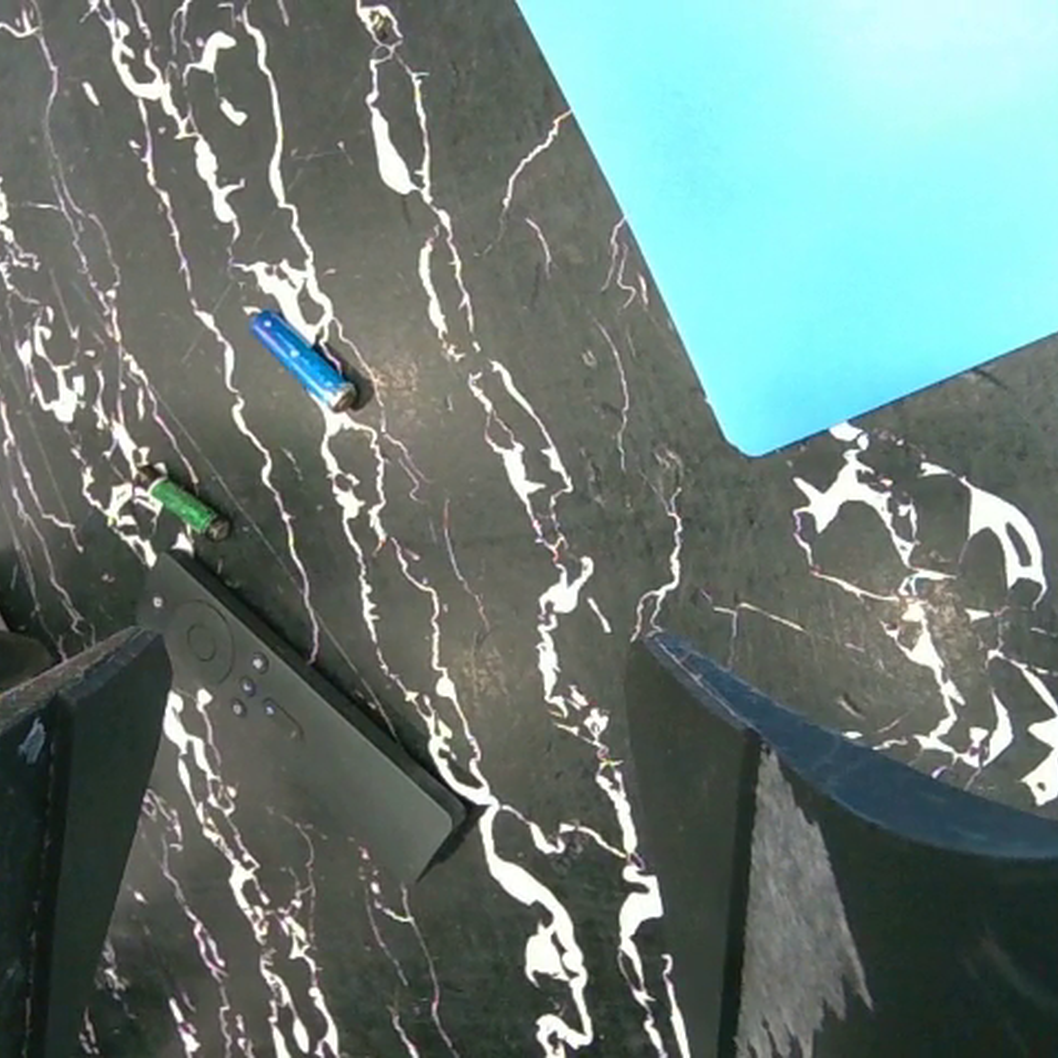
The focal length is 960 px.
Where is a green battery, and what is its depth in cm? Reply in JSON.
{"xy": [181, 505], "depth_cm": 35.3}
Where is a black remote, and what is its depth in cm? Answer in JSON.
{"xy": [285, 717], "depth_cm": 34.4}
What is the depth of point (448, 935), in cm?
34.3
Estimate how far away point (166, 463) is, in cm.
36.4
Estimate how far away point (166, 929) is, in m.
0.43
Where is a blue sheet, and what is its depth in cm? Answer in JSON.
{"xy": [922, 175], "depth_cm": 20.8}
